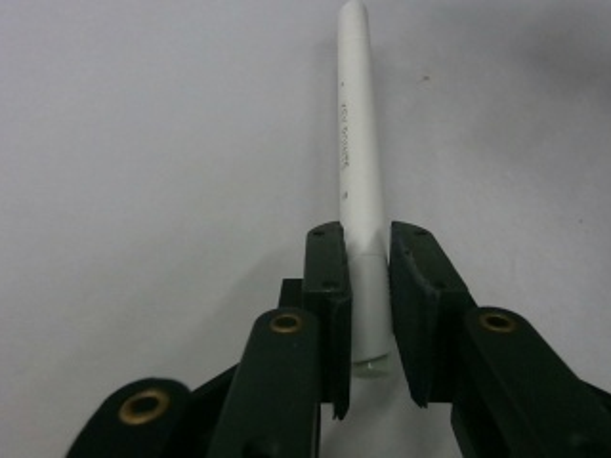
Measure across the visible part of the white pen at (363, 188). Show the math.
Real size ≈ 1.1 cm
Edges: (340, 190), (380, 187)
Size in the image = √((380 − 340)² + (190 − 187)²) = 40 px
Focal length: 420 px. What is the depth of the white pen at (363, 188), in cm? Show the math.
Depth = focal length × real size ÷ size in the image = 420 × 1.1 ÷ 40 = 11.6 cm
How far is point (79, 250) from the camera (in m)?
0.13
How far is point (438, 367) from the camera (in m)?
0.07
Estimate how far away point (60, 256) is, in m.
0.13
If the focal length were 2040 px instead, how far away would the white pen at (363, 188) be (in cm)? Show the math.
Depth = focal length × real size ÷ size in the image = 2040 × 1.1 ÷ 40 = 56.1 cm
